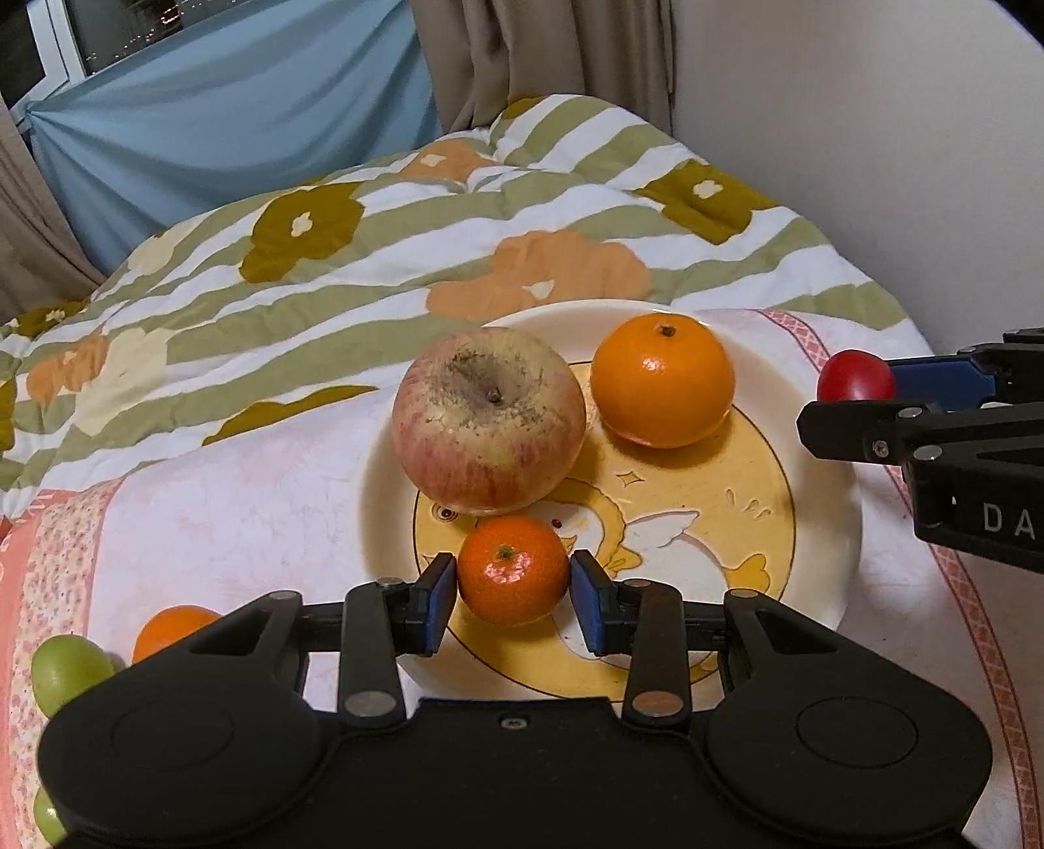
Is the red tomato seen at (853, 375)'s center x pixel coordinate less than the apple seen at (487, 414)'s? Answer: no
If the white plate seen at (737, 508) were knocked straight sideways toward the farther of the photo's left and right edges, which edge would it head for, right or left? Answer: left
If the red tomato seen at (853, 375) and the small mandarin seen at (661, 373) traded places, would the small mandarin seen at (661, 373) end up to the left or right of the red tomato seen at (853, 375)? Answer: right
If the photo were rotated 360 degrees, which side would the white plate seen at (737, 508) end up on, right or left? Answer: right
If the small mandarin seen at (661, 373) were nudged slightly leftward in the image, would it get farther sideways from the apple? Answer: no
